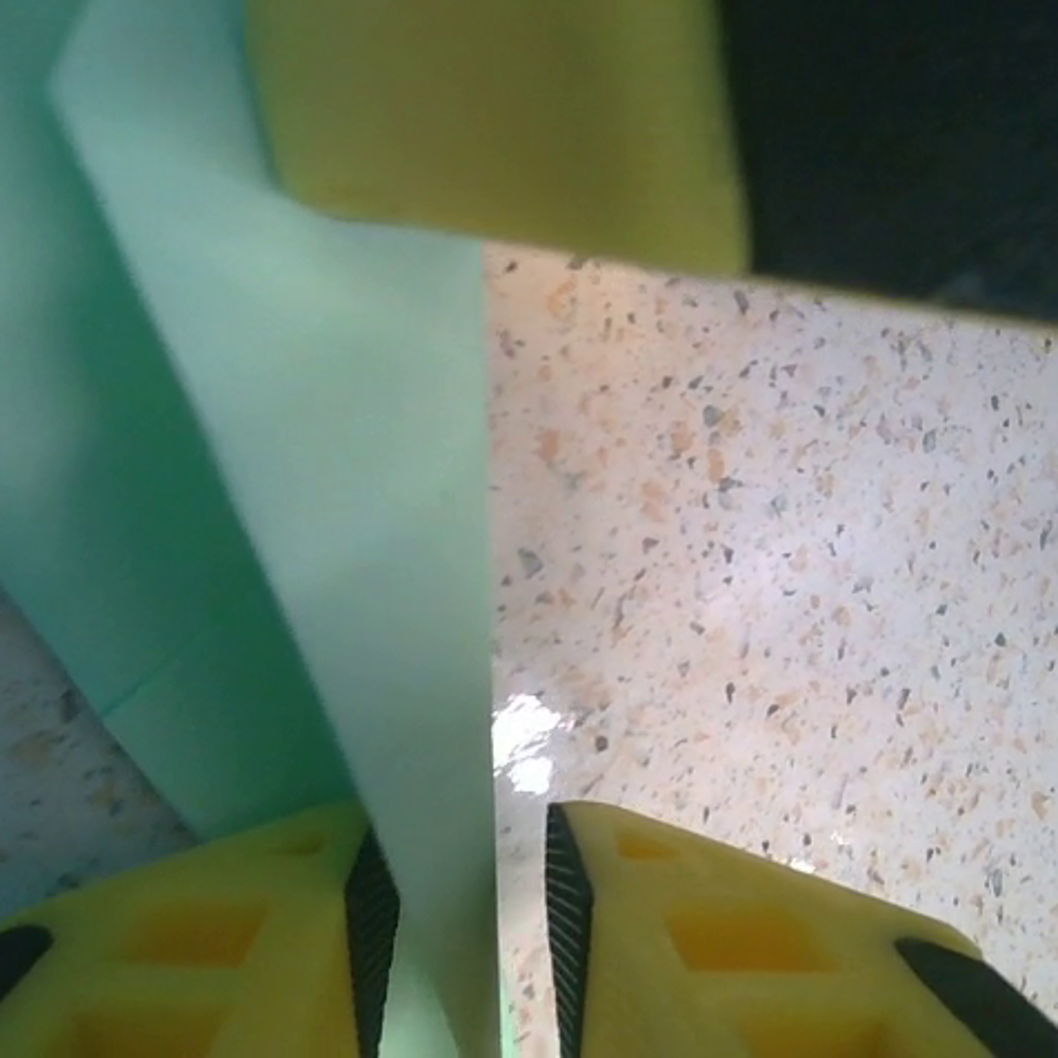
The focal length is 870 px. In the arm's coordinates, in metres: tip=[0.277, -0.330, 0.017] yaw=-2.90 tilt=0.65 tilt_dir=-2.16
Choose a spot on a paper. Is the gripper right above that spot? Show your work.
Paper: pixel (365, 581)
Where the gripper would land: (468, 840)
Error right in the picture ≈ -0.011 m
Error up in the picture ≈ 0.028 m
Picture right, in the arm's axes = (cos(yaw), sin(yaw)) = (cos(-2.90), sin(-2.90)) = (-0.971, -0.239)
Picture up, in the arm's axes = (-sin(yaw), cos(yaw)) = (0.239, -0.971)
Move = error right × picture right + error up × picture up = -0.011 × (-0.971, -0.239) + 0.028 × (0.239, -0.971) = (0.017, -0.025) m
New position = tip + move = (0.277, -0.330) + (0.017, -0.025) = (0.294, -0.355) m
Length of the move = √(0.017² + (-0.025)²) = 0.030 m
Lined up (within 0.02 m)? 0.030 ≥ 0.02, so no
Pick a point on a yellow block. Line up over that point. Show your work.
Yellow block: pixel (559, 118)
Where the gripper would land: (468, 840)
Error right in the picture ≈ -0.022 m, ignoring height (the point only appears right of the landing spot because of the viewpoint)
Error up in the picture ≈ 0.055 m
Picture right, in the arm's axes = (cos(yaw), sin(yaw)) = (cos(-2.90), sin(-2.90)) = (-0.971, -0.239)
Picture up, in the arm's axes = (-sin(yaw), cos(yaw)) = (0.239, -0.971)
Move = error right × picture right + error up × picture up = -0.022 × (-0.971, -0.239) + 0.055 × (0.239, -0.971) = (0.035, -0.048) m
New position = tip + move = (0.277, -0.330) + (0.035, -0.048) = (0.312, -0.378) m
Length of the move = √(0.035² + (-0.048)²) = 0.059 m
Lined up before the move (within 0.02 m)? 0.059 ≥ 0.02, so no
